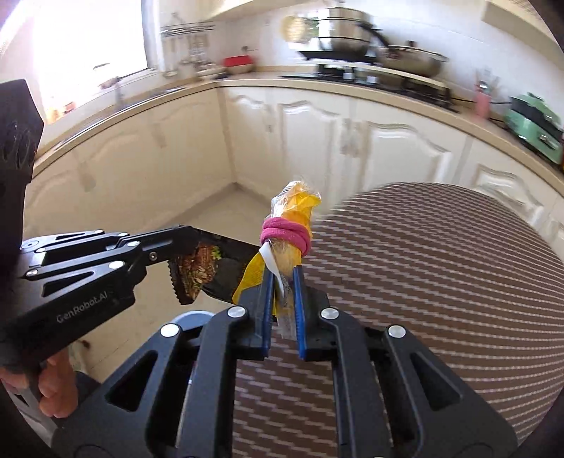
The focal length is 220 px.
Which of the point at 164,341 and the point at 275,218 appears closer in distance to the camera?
the point at 164,341

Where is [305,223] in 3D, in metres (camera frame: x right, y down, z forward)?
(0.014, 0.004, 0.140)

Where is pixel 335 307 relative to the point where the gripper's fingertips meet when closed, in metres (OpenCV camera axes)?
(0.042, 0.038, 0.036)

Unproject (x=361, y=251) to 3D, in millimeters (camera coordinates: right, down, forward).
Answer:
(79, 35, 210)

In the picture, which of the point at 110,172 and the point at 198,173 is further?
the point at 198,173

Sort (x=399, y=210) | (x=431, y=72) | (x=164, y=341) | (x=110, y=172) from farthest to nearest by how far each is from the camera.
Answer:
(x=110, y=172) → (x=431, y=72) → (x=399, y=210) → (x=164, y=341)

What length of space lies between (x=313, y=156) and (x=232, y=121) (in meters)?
0.583

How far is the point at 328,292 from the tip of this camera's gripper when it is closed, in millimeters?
67

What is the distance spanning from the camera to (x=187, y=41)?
114.2 cm

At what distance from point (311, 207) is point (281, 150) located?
943 mm

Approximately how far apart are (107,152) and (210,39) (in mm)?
1271

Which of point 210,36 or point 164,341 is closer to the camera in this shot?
point 164,341

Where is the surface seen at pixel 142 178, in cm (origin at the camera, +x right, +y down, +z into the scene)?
(-74.5, -20.1, 96.6)

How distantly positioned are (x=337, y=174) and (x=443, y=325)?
79.5cm

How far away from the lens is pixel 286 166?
106.6 centimetres

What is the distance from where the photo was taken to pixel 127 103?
102.4cm

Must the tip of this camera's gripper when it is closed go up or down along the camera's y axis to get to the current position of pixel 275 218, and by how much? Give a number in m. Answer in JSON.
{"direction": "up", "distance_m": 0.035}

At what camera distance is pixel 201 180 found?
128.2cm

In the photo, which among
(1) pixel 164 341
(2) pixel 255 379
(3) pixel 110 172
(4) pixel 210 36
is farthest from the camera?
(4) pixel 210 36

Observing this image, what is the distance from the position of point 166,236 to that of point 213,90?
123.7cm

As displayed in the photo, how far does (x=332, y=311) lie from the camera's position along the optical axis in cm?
7.9

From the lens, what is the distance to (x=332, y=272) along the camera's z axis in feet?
0.632

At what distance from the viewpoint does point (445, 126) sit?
0.471m

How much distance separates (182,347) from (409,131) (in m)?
0.740

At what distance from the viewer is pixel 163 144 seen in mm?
978

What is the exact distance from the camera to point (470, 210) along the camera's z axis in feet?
0.809

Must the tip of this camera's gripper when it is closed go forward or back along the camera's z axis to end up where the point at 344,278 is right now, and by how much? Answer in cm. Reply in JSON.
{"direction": "forward", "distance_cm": 5.7}
